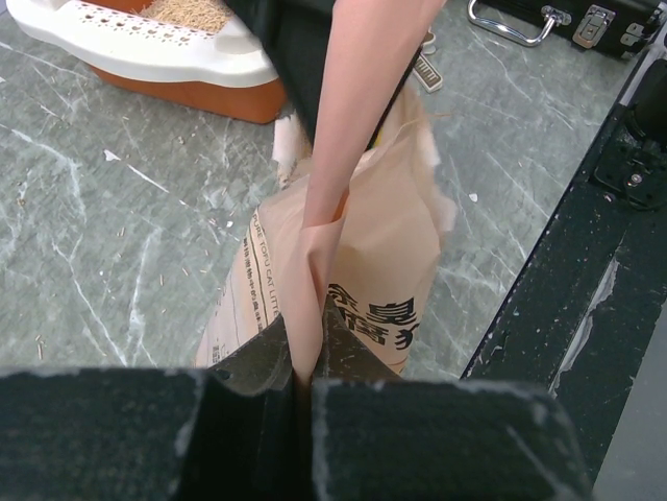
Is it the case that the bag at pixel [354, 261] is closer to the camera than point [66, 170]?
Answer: Yes
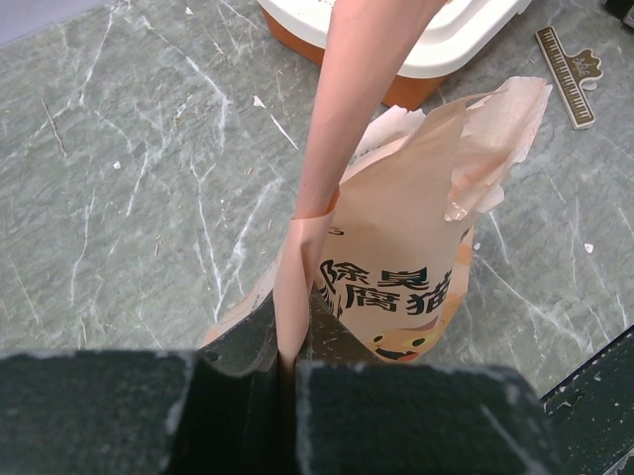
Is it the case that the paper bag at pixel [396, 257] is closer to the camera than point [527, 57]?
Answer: Yes
